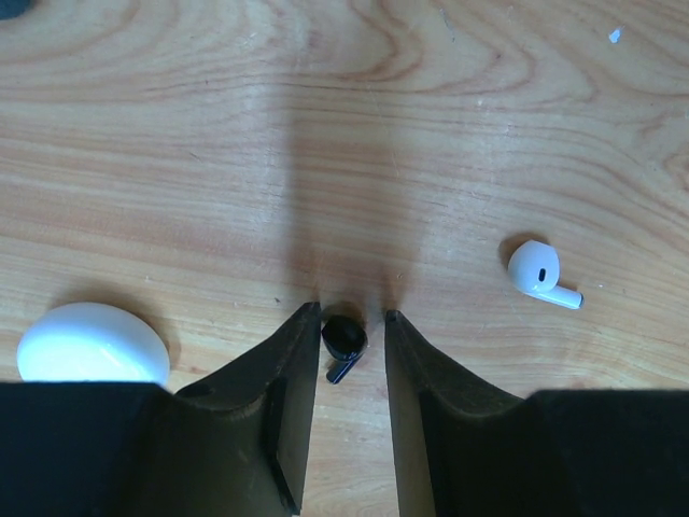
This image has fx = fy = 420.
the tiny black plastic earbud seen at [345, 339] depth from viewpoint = 14.9 cm
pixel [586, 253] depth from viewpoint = 13.6 cm
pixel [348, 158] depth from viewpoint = 12.1 cm
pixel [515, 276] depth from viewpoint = 13.2 cm
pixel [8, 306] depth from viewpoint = 15.3 cm
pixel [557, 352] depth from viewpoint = 15.9 cm
